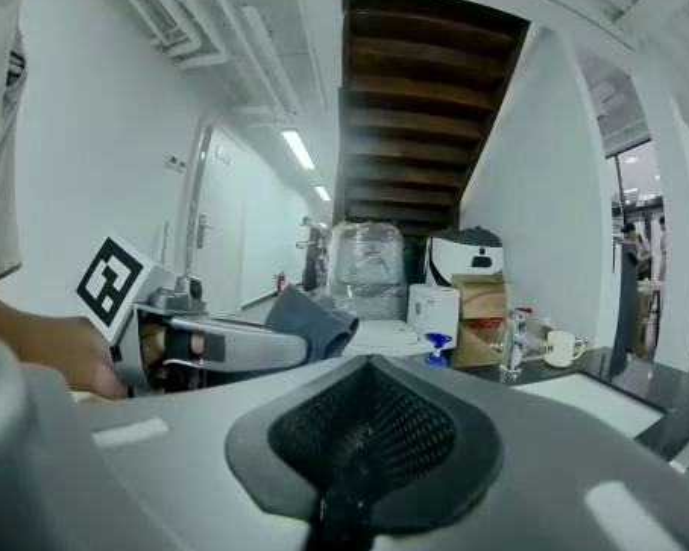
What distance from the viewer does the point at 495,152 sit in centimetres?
151.4

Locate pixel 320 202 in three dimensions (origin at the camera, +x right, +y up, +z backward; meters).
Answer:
(-0.453, 1.331, -4.104)

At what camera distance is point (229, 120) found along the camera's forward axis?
2.030 meters

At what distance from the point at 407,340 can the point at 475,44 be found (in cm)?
198.9

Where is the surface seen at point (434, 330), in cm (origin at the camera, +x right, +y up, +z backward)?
(47.1, -30.0, -115.8)

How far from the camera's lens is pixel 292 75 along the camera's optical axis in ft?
5.510

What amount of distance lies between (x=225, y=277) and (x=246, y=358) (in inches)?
102.16

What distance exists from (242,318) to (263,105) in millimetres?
2359

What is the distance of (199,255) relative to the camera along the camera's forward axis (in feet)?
6.571

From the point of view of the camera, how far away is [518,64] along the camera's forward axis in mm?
989

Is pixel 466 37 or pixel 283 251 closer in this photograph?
pixel 466 37

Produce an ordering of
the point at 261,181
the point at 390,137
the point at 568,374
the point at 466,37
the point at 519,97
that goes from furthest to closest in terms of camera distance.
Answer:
1. the point at 261,181
2. the point at 390,137
3. the point at 519,97
4. the point at 466,37
5. the point at 568,374

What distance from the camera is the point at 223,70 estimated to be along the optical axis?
5.065 feet

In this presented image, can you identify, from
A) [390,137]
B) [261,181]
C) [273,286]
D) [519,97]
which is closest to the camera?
[519,97]

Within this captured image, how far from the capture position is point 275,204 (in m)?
3.526

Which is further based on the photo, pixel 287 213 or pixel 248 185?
pixel 287 213

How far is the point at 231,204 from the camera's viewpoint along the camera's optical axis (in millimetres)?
2389

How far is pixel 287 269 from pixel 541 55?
176.75 inches

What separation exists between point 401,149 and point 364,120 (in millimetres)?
419

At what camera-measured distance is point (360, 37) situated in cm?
107.6

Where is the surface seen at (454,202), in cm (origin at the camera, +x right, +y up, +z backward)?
(116.2, 76.2, -217.3)

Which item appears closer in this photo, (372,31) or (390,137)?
(372,31)

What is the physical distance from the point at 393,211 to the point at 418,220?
30.5 cm
